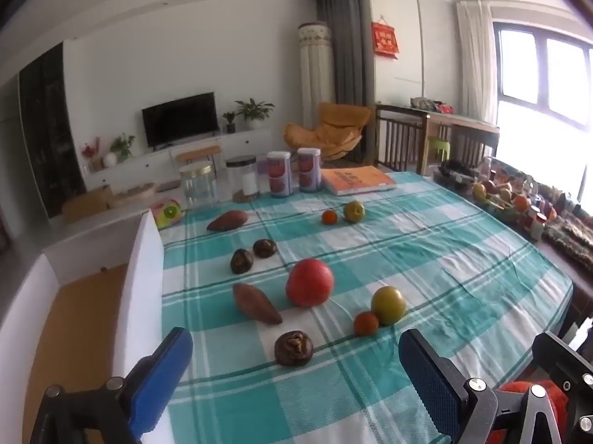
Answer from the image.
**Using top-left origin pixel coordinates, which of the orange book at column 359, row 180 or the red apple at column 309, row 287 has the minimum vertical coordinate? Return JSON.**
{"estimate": "the orange book"}

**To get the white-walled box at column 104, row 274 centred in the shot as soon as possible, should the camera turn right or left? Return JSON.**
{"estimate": "left"}

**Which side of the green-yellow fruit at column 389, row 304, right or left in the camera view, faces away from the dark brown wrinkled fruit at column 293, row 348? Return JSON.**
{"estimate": "right"}

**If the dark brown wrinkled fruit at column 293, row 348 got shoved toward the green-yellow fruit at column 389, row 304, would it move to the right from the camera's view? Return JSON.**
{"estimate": "yes"}

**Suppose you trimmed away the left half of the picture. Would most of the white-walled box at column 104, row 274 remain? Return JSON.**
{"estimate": "no"}

